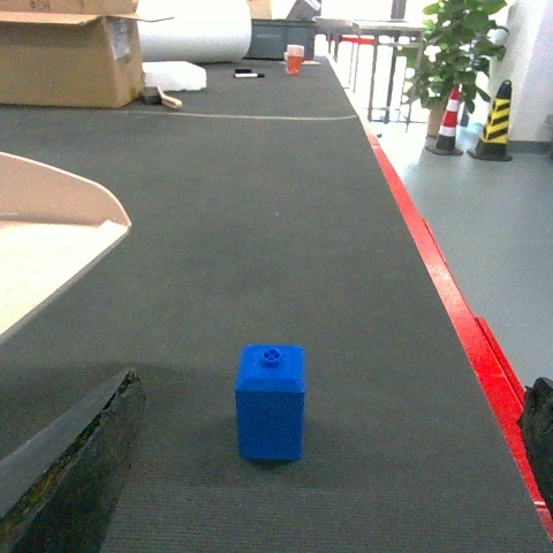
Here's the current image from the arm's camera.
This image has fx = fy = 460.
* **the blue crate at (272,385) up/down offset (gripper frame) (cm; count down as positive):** 13.6
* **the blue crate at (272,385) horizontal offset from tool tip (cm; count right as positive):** -2.2
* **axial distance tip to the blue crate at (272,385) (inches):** 5.9
